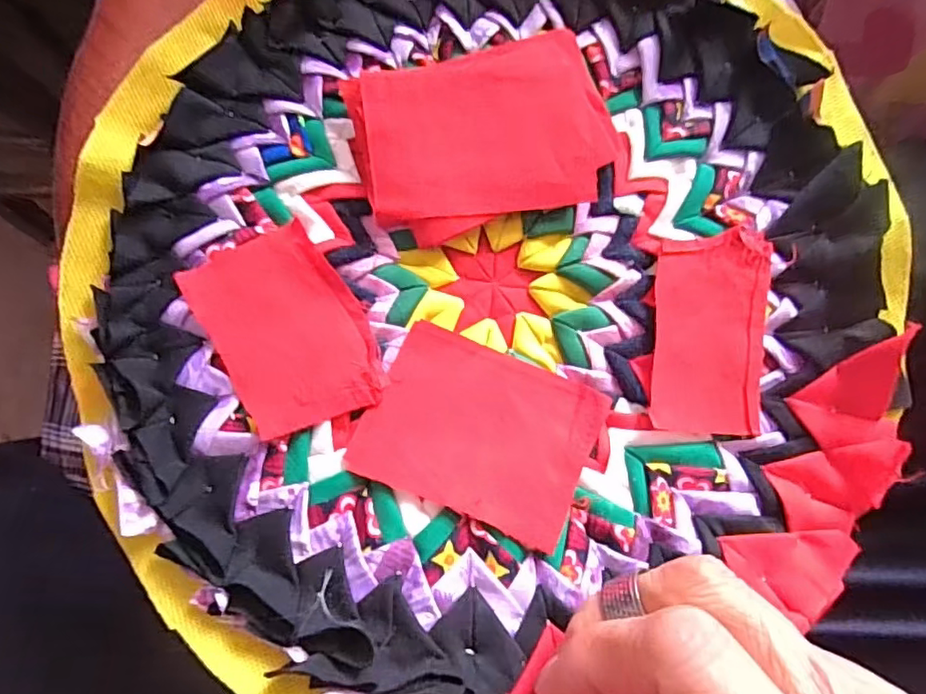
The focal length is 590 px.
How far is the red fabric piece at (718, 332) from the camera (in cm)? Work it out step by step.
Endpoints: (732, 227), (721, 436)
Physical size ~ 7.2 cm
Size in the image = sqrt((732 - 721)**2 + (436 - 227)**2) = 209 px
Distance from the camera = focal length * physical size / size in the image = 590 * 7.2 / 209 = 20.3 cm
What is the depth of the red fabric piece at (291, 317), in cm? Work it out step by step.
Endpoints: (241, 243), (336, 417)
Physical size ~ 6.7 cm
Size in the image = sqrt((336 - 241)**2 + (417 - 243)**2) = 198 px
Distance from the camera = focal length * physical size / size in the image = 590 * 6.7 / 198 = 20.0 cm
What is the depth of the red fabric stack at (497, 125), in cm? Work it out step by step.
Endpoints: (359, 169), (607, 107)
Physical size ~ 9.0 cm
Size in the image = sqrt((607 - 359)**2 + (169 - 107)**2) = 256 px
Distance from the camera = focal length * physical size / size in the image = 590 * 9.0 / 256 = 20.7 cm
